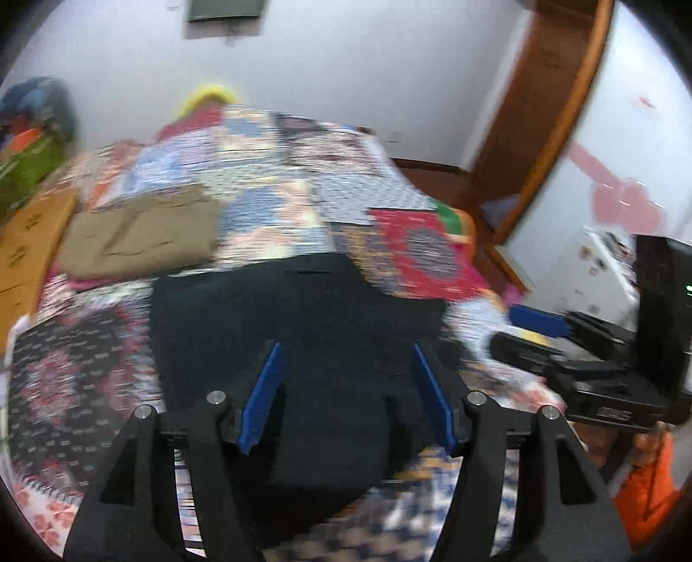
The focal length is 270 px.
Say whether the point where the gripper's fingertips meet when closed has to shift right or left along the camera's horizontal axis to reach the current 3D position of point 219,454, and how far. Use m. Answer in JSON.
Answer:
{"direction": "left", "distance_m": 0.032}

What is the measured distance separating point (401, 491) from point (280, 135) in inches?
29.05

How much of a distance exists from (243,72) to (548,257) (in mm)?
1866

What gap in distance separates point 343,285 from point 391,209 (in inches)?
10.57

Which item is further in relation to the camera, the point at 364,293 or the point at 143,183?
the point at 143,183

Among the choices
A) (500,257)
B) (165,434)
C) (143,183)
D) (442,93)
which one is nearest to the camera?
(165,434)

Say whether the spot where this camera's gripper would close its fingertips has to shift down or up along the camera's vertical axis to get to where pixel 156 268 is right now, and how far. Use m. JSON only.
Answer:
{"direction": "up", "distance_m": 0.049}

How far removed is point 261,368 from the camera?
9.4cm

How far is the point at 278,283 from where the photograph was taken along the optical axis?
0.236 m

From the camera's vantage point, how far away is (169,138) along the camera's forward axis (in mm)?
514

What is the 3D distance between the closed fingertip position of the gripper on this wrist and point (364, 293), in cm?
13.1

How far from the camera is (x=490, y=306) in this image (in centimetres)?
39.2

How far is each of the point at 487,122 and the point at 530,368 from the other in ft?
7.918

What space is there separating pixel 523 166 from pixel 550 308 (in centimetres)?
135.4

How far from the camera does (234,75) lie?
39.70 inches

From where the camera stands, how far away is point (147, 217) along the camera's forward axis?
0.329m

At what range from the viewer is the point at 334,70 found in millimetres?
1203

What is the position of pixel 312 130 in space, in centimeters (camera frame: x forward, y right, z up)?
(64.2, -9.6, 40.8)

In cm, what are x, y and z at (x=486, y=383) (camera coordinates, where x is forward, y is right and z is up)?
(26.1, 16.1, -12.1)

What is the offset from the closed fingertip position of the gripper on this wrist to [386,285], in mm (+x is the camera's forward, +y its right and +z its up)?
(232, 53, 26)

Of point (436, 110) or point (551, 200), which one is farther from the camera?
point (436, 110)

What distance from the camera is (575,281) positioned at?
0.689 m

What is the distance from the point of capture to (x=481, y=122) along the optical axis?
5.927 feet

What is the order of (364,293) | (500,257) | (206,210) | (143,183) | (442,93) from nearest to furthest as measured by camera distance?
1. (364,293)
2. (206,210)
3. (143,183)
4. (500,257)
5. (442,93)

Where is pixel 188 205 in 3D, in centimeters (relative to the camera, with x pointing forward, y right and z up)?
(36.2, -25.6, 12.0)

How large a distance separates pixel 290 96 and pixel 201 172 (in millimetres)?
1127
